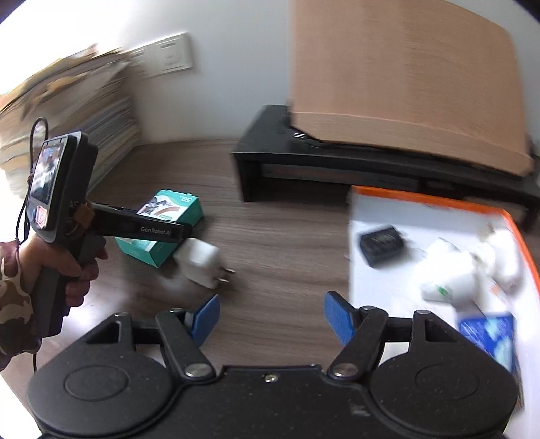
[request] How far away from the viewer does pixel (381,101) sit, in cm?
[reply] 26.3
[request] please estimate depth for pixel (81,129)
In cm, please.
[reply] 35.0
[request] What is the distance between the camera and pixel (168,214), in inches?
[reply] 11.5
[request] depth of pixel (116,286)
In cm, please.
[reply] 25.8
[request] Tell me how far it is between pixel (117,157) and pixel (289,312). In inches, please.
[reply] 20.6
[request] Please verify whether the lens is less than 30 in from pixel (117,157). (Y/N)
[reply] Y
